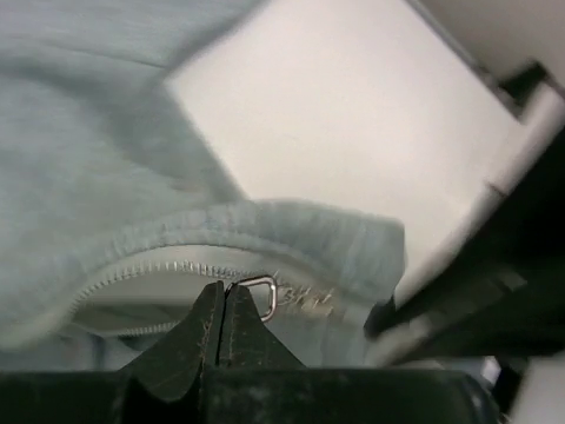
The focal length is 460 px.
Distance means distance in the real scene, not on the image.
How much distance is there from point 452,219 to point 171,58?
304 mm

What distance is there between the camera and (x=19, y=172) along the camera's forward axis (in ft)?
0.921

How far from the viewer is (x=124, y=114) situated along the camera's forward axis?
329 millimetres

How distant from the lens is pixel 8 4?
0.329 m

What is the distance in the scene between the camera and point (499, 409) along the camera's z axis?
1.347 feet

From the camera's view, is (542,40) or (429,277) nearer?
(429,277)

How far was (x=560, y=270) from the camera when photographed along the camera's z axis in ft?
0.499

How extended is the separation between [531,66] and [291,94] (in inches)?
13.69

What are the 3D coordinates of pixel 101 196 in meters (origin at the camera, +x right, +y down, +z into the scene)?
(-0.118, -0.010, 0.294)

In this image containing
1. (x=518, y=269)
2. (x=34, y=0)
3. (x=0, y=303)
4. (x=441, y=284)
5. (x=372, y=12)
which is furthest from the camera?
(x=372, y=12)

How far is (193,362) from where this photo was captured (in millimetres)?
82

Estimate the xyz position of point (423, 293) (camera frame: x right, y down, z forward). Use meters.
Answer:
(0.056, 0.033, 0.186)

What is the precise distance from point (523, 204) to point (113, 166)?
255 mm

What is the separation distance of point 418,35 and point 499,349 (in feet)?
1.428

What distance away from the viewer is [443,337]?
17.6cm

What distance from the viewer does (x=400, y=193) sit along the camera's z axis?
449 mm

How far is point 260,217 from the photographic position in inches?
6.85

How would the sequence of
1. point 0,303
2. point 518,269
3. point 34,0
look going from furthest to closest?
point 34,0, point 0,303, point 518,269

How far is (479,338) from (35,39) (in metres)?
0.321

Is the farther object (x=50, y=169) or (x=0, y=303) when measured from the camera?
(x=50, y=169)

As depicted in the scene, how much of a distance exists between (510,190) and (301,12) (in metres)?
0.360

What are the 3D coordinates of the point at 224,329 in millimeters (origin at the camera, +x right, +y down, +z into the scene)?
(-13, 26, 102)

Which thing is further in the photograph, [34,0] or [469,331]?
[34,0]
